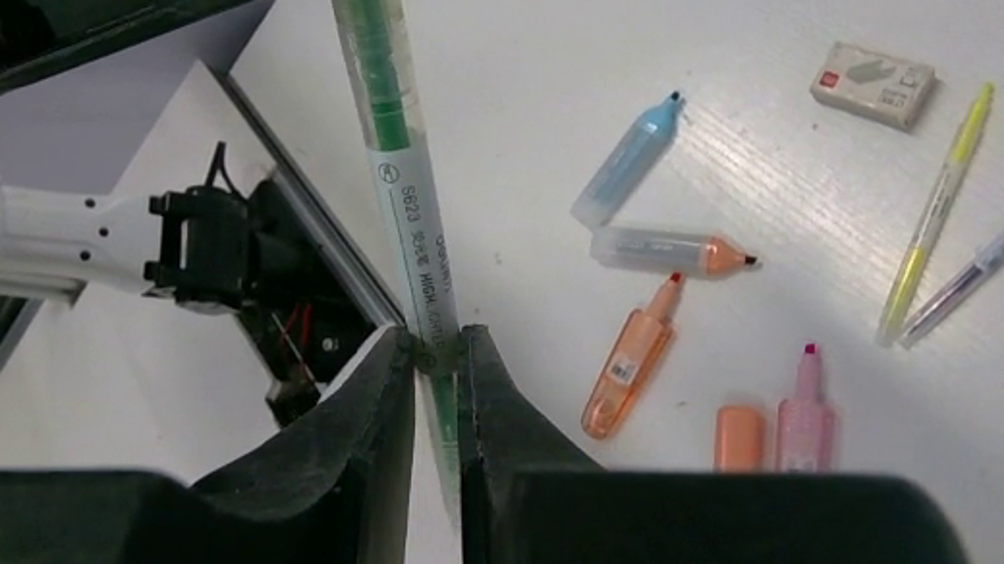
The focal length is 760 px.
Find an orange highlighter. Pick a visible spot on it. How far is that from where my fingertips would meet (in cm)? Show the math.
Where the fingertips would meet: pixel (437, 339), depth ≈ 14.9 cm
Orange highlighter: pixel (645, 338), depth ≈ 45.8 cm
Ahead = object depth - fingertip depth = 45.8 - 14.9 = 30.9 cm
Right of the fingertips ≈ 11.4 cm
Down from the fingertips ≈ 4.0 cm
Straight-line distance = √(ahead² + right² + down²) = √(30.9² + 11.4² + 4.0²) = 33.2 cm
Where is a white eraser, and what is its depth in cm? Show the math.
Pixel: (871, 84)
Edge pixels: (824, 67), (923, 100)
Size in the image = √((923 - 824)² + (100 - 67)²) = 104 px
Real size ≈ 5.3 cm
Distance = focal length · real size / size in the image = 760 · 5.3 / 104 = 38.7 cm
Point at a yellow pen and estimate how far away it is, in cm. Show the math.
Pixel: (966, 140)
Edge pixels: (881, 344), (990, 84)
Size in the image = √((990 - 881)² + (344 - 84)²) = 282 px
Real size ≈ 14.5 cm
Distance = focal length · real size / size in the image = 760 · 14.5 / 282 = 39.1 cm
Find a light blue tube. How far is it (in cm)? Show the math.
Pixel: (649, 136)
Edge pixels: (582, 223), (680, 94)
Size in the image = √((680 - 582)² + (223 - 94)²) = 162 px
Real size ≈ 10.4 cm
Distance = focal length · real size / size in the image = 760 · 10.4 / 162 = 48.8 cm
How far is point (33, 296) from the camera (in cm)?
90.8
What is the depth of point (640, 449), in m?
0.459
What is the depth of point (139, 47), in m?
0.754
